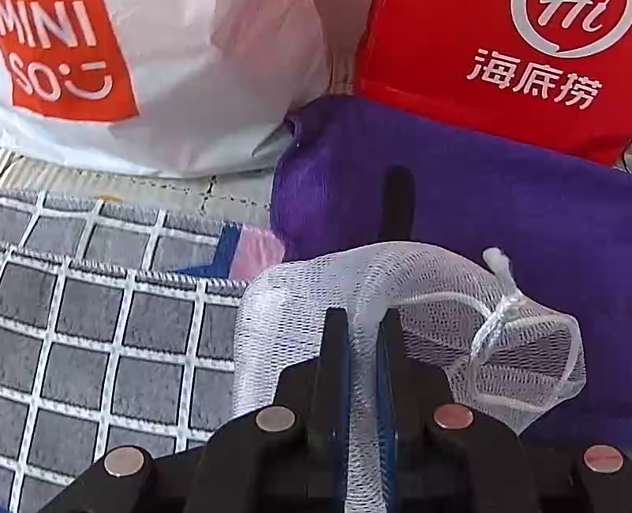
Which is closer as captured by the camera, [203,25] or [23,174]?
[203,25]

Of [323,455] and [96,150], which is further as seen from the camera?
[96,150]

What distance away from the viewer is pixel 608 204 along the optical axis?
0.34 metres

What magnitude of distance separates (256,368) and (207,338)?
13.9cm

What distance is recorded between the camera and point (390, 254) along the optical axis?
13.9 centimetres

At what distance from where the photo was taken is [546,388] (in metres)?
0.14

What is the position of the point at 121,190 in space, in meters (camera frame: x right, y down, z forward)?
(-0.126, -0.040, 0.294)

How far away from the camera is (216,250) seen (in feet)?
0.94

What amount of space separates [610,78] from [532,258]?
0.14 meters

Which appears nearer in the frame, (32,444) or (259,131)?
(32,444)

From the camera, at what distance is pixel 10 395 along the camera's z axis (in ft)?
0.73

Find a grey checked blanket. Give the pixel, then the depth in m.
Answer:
(50, 362), 0.237 m

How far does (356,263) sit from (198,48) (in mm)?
120

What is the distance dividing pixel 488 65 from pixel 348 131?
0.10 metres

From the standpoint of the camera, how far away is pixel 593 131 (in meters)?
0.31

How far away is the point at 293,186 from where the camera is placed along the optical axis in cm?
28.1

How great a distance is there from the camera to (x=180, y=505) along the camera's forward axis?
0.07 meters

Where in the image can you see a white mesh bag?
(405, 347)

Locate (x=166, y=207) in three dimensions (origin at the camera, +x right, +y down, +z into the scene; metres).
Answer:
(-0.094, -0.029, 0.294)

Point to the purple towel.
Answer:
[524, 236]
